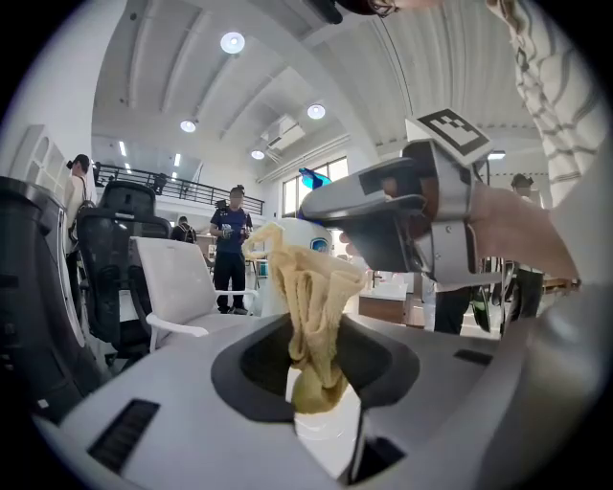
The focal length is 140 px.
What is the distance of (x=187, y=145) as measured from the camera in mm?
3935

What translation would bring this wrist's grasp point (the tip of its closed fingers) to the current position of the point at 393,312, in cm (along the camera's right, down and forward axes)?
(71.4, 52.9, 95.5)

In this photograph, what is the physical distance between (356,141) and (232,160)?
5.931 metres

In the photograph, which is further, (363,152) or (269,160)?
(269,160)

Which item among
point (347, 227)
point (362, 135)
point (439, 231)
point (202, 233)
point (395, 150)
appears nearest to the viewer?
point (439, 231)

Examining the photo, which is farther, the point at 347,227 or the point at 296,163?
the point at 296,163

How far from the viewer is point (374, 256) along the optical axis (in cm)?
15.0

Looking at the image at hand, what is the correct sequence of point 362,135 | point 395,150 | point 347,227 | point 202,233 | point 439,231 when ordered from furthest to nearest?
point 202,233
point 395,150
point 362,135
point 347,227
point 439,231

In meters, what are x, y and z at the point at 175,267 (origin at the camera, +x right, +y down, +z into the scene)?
(-0.670, 0.118, 0.579)

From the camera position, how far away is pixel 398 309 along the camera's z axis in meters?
1.038

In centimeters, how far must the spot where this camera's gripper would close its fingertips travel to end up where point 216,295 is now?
97.0

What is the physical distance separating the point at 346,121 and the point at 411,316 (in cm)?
284.1

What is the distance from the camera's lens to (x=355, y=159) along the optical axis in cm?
416.9

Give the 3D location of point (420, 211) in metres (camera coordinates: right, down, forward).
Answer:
(0.089, -0.026, 0.097)

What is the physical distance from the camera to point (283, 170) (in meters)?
5.722

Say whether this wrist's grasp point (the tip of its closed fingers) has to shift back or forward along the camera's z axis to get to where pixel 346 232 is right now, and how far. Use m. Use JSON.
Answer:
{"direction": "forward", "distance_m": 0.042}

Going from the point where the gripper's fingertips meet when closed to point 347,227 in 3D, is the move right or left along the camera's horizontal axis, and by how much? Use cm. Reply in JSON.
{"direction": "right", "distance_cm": 3.2}

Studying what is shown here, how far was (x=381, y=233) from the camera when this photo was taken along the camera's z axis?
135 mm

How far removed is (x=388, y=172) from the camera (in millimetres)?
97

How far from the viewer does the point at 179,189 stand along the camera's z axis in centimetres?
400.9

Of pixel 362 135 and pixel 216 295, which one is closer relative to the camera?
pixel 216 295

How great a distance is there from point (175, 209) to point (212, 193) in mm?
1548

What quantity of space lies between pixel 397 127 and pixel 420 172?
250.1cm

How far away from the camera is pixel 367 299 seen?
1216 mm

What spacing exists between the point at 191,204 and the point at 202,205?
41.8 centimetres

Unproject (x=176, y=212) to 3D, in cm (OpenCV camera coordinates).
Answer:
(-456.9, -109.3, 396.0)

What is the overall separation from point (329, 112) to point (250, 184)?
14.701 feet
